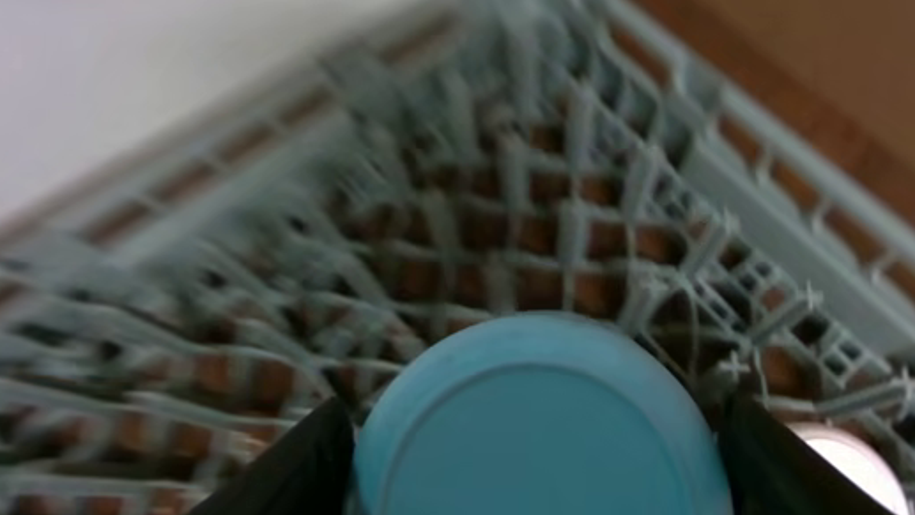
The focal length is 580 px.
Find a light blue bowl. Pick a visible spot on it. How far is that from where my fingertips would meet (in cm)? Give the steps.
Where the fingertips would meet: pixel (522, 449), depth: about 9.5 cm
Light blue bowl: pixel (538, 452), depth: about 7.6 cm
Ahead = object depth - fingertip depth = 7.6 - 9.5 = -1.9 cm
Right of the fingertips: about 0.2 cm
Down from the fingertips: about -0.7 cm
Distance = sqrt(ahead^2 + right^2 + down^2) = sqrt((-1.9)^2 + 0.2^2 + (-0.7)^2) = 2.0 cm
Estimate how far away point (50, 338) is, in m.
0.320
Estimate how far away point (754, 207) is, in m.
0.341
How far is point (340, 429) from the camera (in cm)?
8.5
